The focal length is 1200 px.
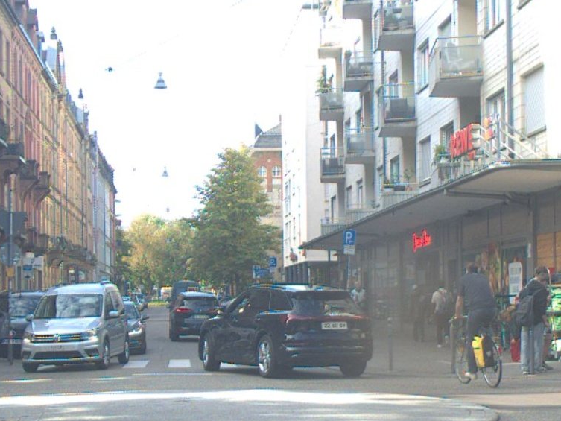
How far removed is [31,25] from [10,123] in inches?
541

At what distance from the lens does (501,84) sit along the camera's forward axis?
28.3 m

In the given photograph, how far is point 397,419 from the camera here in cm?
1260

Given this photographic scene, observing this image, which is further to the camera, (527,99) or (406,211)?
(406,211)

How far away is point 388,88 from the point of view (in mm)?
42824

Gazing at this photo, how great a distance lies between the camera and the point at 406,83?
132ft

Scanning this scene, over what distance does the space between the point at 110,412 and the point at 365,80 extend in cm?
3386

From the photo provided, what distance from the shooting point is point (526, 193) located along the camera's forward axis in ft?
88.7

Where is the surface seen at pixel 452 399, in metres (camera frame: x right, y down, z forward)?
(2.12, 2.22, 14.74)

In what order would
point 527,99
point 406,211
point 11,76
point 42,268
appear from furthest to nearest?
1. point 42,268
2. point 11,76
3. point 406,211
4. point 527,99

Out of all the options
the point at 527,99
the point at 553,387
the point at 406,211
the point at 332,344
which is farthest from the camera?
the point at 406,211

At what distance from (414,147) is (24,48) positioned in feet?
112

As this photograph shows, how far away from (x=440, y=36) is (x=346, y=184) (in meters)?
21.6

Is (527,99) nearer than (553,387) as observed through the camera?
No

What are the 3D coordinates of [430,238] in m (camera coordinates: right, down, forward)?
(4.67, 0.82, 37.47)

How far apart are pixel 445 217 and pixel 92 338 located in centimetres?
1402

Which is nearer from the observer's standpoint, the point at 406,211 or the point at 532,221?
the point at 532,221

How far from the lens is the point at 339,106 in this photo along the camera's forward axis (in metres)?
53.9

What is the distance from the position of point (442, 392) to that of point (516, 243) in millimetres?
12455

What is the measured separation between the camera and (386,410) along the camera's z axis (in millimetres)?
13347

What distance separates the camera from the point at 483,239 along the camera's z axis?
31.4 metres

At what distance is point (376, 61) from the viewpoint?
148 feet

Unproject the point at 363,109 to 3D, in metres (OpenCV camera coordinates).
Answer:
(3.32, -3.80, 48.15)
